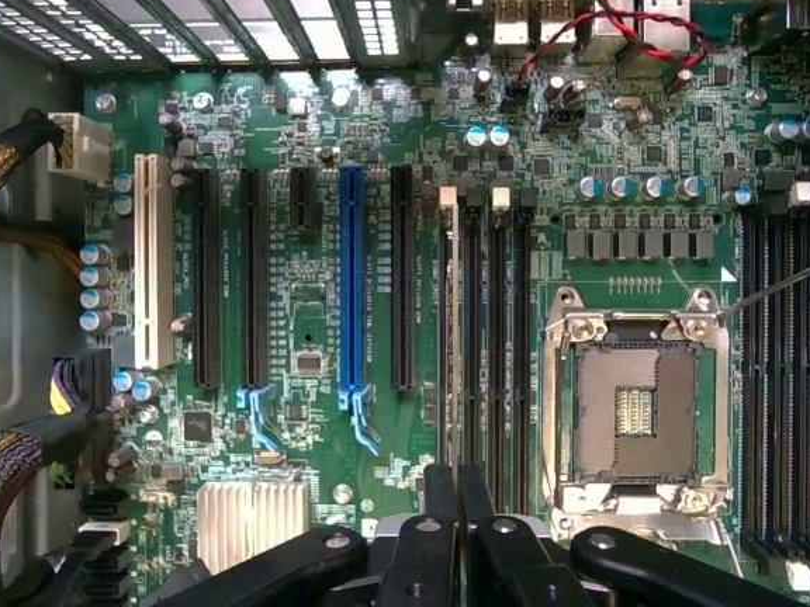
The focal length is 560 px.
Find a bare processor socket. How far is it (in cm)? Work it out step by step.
Pixel: (639, 412)
Opposite edges: (542, 413), (727, 413)
Size in pixels = 727 − 542 = 185 px
True size ≈ 7.6 cm
Depth = focal length × true size ÷ size in pixels = 560 × 7.6 ÷ 185 = 23.0 cm
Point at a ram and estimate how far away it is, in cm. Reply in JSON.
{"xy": [450, 326], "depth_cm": 22.7}
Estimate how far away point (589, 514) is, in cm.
22.3
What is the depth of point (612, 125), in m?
0.227
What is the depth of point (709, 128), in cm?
22.6
